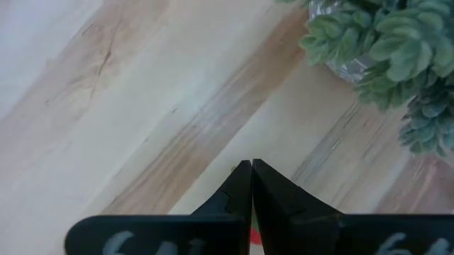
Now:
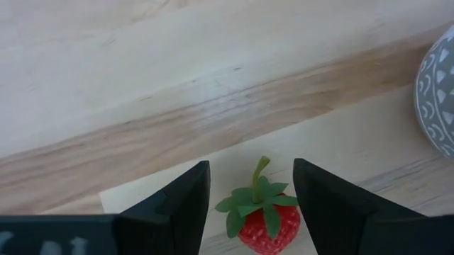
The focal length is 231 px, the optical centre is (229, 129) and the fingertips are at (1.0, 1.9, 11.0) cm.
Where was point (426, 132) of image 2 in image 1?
[341, 79]
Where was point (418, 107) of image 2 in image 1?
[329, 63]
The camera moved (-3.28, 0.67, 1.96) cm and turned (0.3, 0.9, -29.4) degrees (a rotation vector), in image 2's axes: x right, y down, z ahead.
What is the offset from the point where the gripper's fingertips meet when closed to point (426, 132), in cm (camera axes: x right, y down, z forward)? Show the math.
Same point in image 1: (341, 79)
Lens distortion: small
Without the rotation = (341, 79) rotated by (-0.3, -0.9, 29.4) degrees = (346, 141)
Parallax in x = 346 - 426 = -80 px
Pixels from centre = 346 - 229 = 117 px
Depth = (focal length * move right - pixels from centre * move ahead) / parallax = (231 * (-3.28) - 117 * 1.96) / (-80) = (-757.68 - 229.32) / (-80) = -987 / (-80) = 12.3 cm
Right of the camera: about 10.7 cm
Down from the camera: about 0.2 cm
From the fingertips = (right, down, depth) - fingertips = (10.7, 0.2, 12.3) - (1.0, 1.9, 11.0) = (9.7, -1.7, 1.3) cm
Between the fingers? no
